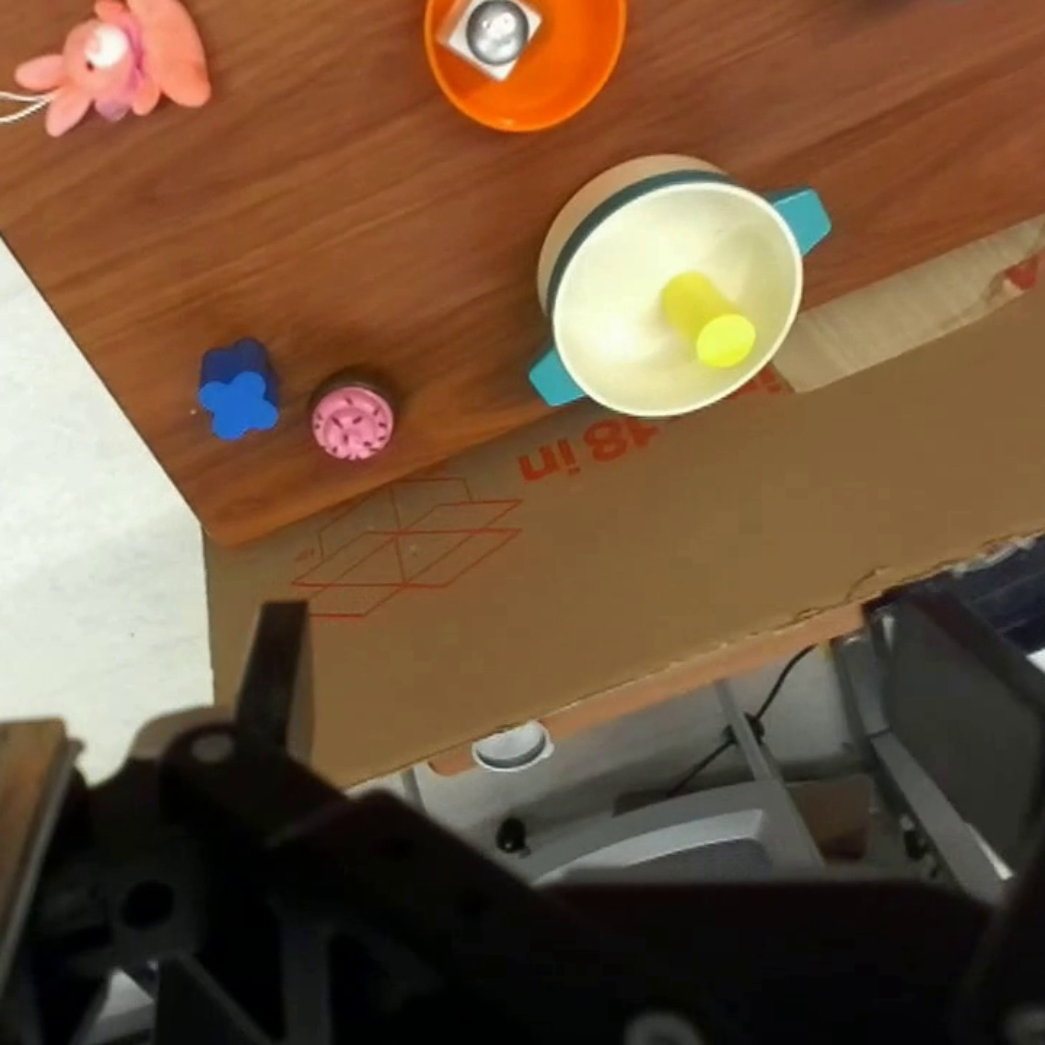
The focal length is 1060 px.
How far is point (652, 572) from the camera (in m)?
0.560
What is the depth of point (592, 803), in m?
1.827
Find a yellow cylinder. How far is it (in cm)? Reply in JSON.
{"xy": [720, 331], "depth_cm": 52.7}
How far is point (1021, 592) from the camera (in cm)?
84.6
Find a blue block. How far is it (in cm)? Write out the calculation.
Pixel: (235, 367)
Opposite edges: (223, 348), (252, 431)
Apparent span = sqrt((252 - 223)^2 + (431 - 348)^2) = 88 px
Actual span ≈ 4.7 cm
Depth = focal length * actual span / apparent span = 1060 * 4.7 / 88 = 56.6 cm
